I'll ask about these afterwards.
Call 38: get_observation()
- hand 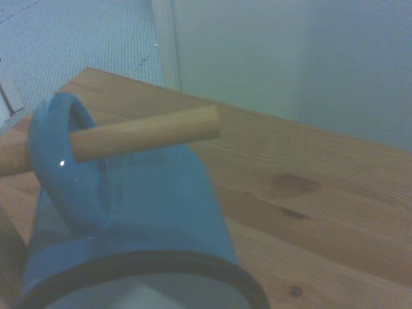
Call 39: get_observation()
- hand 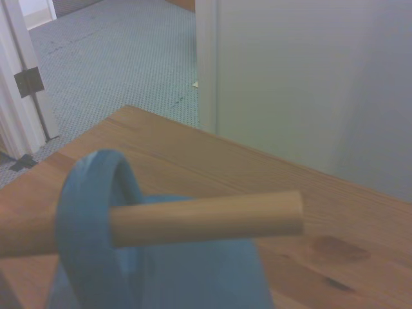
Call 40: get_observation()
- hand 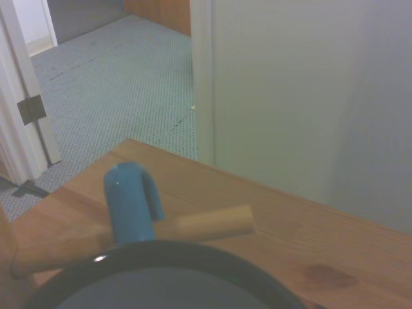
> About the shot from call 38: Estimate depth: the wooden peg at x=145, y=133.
Approximately 11.7 centimetres
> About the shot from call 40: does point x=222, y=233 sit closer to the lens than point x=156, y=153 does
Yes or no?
Yes
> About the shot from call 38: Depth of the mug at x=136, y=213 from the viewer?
Approximately 13.0 centimetres
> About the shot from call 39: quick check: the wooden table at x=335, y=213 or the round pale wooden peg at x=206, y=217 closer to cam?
The round pale wooden peg
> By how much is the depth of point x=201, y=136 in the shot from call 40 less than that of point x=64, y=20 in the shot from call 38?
142.9 centimetres
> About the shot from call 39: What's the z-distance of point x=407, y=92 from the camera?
Approximately 60.3 centimetres
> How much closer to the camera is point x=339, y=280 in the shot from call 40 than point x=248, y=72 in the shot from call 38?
38.1 centimetres
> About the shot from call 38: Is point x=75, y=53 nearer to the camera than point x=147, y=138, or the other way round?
Point x=147, y=138
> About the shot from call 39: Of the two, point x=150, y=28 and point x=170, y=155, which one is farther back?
Point x=150, y=28
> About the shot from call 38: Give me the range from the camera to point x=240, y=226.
Approximately 37.6 centimetres
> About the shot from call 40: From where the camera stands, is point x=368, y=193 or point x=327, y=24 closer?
Point x=327, y=24
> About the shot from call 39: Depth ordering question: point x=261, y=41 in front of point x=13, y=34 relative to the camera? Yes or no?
Yes
